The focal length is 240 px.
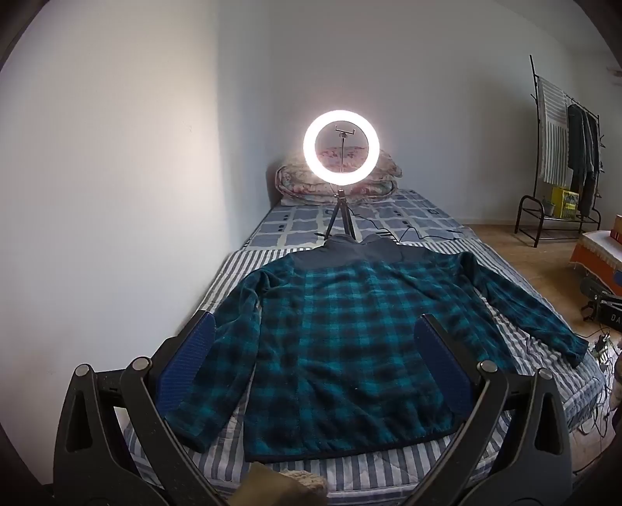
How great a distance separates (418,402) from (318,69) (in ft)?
5.938

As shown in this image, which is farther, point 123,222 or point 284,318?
point 284,318

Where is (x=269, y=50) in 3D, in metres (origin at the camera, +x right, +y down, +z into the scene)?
(-0.299, -1.373, 1.239)

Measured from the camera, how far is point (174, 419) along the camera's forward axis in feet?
0.843

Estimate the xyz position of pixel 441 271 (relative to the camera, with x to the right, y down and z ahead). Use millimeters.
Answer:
(364, 71, 607)

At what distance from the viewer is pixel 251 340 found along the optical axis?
1.365 ft

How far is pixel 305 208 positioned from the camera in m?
1.306

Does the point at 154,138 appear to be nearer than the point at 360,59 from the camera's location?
Yes

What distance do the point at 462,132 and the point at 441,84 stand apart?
428mm

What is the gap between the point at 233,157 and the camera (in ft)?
2.715

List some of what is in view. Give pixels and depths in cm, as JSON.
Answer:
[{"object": "plaid jacket", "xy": [350, 331], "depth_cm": 45.2}]

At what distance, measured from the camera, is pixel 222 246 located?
759 mm

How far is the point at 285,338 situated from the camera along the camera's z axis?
1.454 ft

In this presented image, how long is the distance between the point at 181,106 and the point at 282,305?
0.560 m

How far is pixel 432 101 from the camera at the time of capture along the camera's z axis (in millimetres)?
1401

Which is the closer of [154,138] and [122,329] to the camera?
[122,329]

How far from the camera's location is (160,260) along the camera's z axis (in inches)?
17.43

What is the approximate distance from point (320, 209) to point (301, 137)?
2.074 feet
